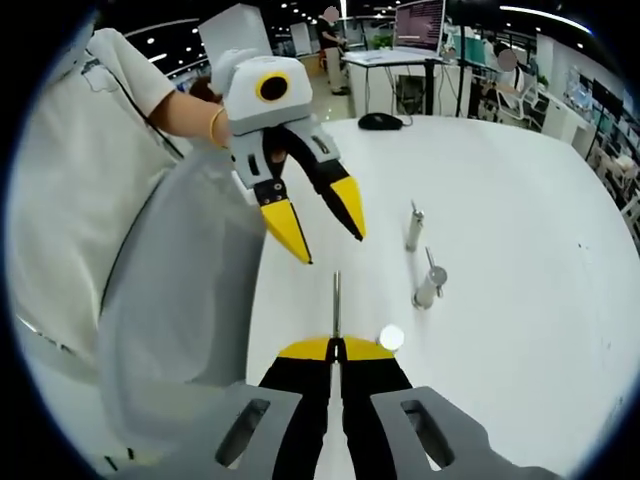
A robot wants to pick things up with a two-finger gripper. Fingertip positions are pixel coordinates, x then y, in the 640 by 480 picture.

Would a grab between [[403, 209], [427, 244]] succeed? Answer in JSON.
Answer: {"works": true}

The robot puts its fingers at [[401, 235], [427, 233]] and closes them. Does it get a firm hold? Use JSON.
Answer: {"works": true}

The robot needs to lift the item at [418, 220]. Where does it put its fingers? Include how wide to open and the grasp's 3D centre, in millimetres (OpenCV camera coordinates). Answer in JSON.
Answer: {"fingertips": [[398, 229], [424, 223]], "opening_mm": 34, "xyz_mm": [95, -20, 236]}

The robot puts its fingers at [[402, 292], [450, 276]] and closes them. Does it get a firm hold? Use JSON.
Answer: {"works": true}

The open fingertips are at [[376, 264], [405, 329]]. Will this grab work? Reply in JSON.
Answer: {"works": false, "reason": "misses"}

